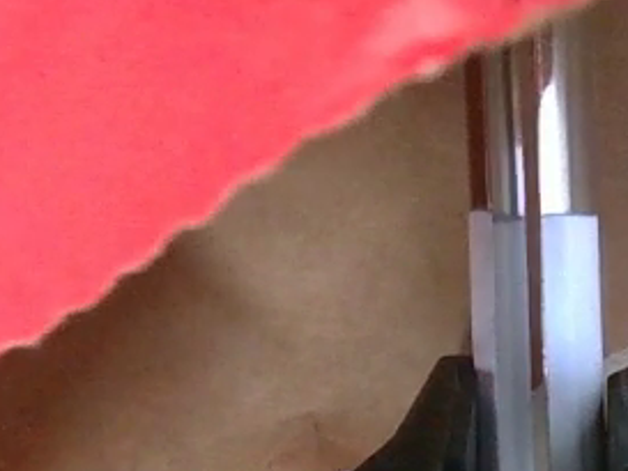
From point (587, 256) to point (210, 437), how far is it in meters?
0.06

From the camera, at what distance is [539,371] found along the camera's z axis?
0.12 meters

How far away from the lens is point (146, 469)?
152mm

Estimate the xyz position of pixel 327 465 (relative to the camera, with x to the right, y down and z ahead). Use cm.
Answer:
(0.2, 3.4, 14.7)

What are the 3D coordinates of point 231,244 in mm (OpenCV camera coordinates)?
(-11, 2, 157)

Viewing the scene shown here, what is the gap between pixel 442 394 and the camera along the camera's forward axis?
0.13 meters

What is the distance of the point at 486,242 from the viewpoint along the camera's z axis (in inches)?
5.02

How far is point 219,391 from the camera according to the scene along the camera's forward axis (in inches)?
5.99

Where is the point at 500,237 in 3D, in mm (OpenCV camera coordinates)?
(24, 0, 126)

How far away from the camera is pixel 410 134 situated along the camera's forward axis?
15.2 centimetres

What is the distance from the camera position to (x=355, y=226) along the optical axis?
0.15 m

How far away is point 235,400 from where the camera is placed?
0.497ft

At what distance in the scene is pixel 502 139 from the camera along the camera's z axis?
0.13 metres
